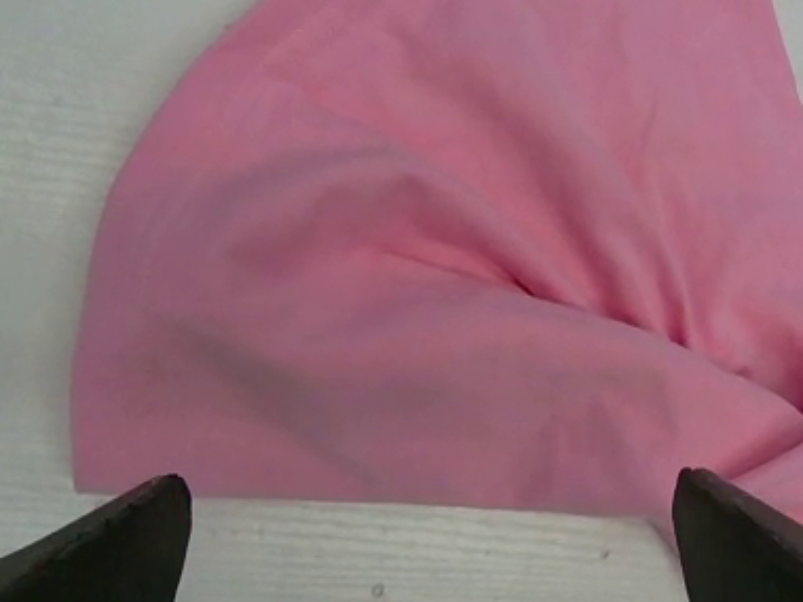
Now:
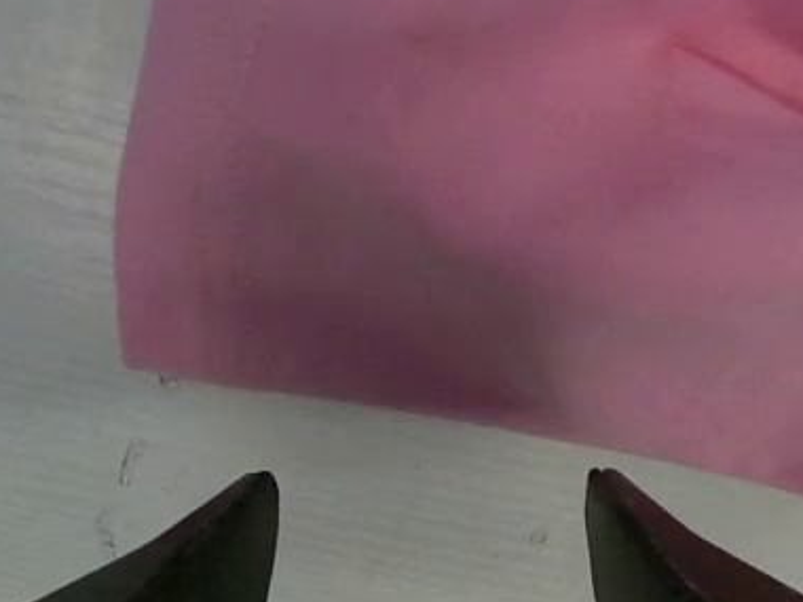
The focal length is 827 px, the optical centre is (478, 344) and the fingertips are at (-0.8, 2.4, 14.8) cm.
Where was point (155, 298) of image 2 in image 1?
[96, 434]
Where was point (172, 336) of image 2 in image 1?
[107, 461]
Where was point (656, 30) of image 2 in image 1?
[368, 243]
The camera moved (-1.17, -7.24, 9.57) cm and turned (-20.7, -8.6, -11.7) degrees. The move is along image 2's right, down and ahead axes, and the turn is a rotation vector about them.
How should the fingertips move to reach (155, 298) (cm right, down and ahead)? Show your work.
Same point in image 1: (96, 434)
Lens distortion: small
Without the rotation = (96, 434) rotated by (20.7, 8.6, 11.7) degrees = (246, 68)
Disparity in y = 68 − 298 = -230 px
Pixels from centre = 68 − 344 = -276 px
Depth = (focal length × move down − pixels from centre × move ahead) / disparity = (827 × (-7.24) − (-276) × 9.57) / (-230) = (-5987.48 − (-2641.32)) / (-230) = -3346.16 / (-230) = 14.5 cm
Right of the camera = (x − centre x) × depth / focal length = (155 − 478) × 14.5 / 827 = -5.7 cm
Down from the camera = (y − centre y) × depth / focal length = (298 − 344) × 14.5 / 827 = -0.8 cm
Offset = (right, down, depth) − fingertips = (-5.7, -0.8, 14.5) − (-0.8, 2.4, 14.8) = (-4.9, -3.2, -0.3) cm
If I closed now, would that point be between the fingertips? no
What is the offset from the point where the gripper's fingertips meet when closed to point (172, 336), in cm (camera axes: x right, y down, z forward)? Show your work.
Same point in image 1: (107, 461)
Lens distortion: small
Without the rotation = (107, 461) rotated by (20.7, 8.6, 11.7) degrees = (255, 97)
Disparity in y = 97 − 336 = -239 px
Pixels from centre = 97 − 344 = -247 px
Depth = (focal length × move down − pixels from centre × move ahead) / disparity = (827 × (-7.24) − (-247) × 9.57) / (-239) = (-5987.48 − (-2363.79)) / (-239) = -3623.69 / (-239) = 15.2 cm
Right of the camera = (x − centre x) × depth / focal length = (172 − 478) × 15.2 / 827 = -5.6 cm
Down from the camera = (y − centre y) × depth / focal length = (336 − 344) × 15.2 / 827 = -0.1 cm
Offset = (right, down, depth) − fingertips = (-5.6, -0.1, 15.2) − (-0.8, 2.4, 14.8) = (-4.8, -2.5, 0.4) cm
If I closed now, would that point be between the fingertips? no
